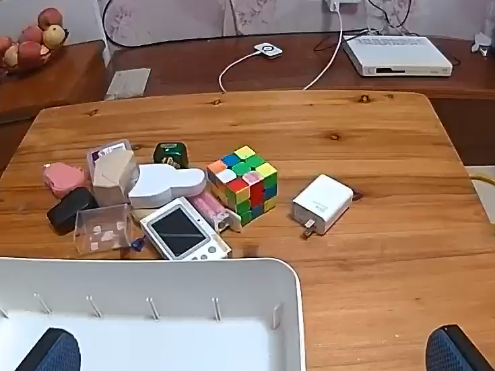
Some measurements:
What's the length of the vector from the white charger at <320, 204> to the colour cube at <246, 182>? 8.2 centimetres
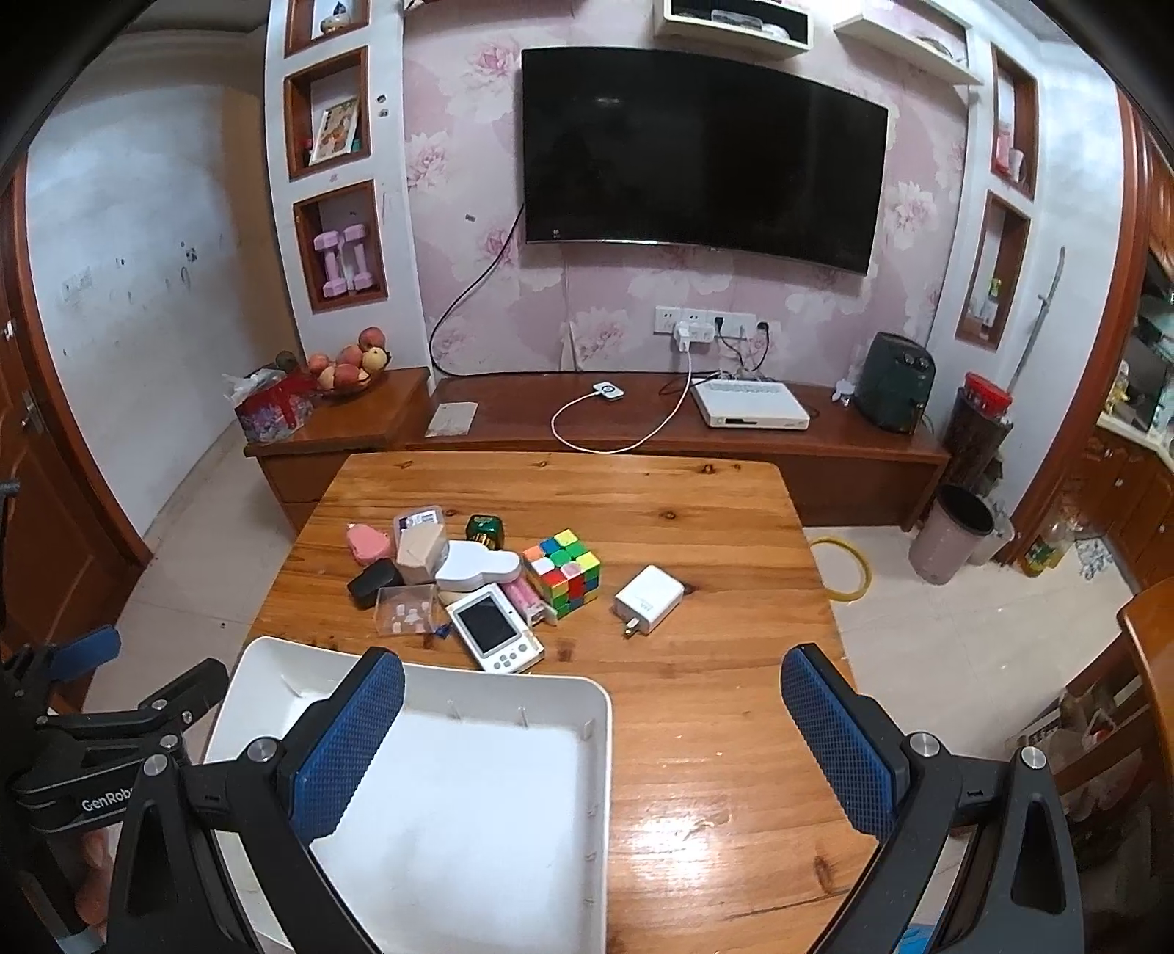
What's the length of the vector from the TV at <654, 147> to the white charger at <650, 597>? 116.3 centimetres
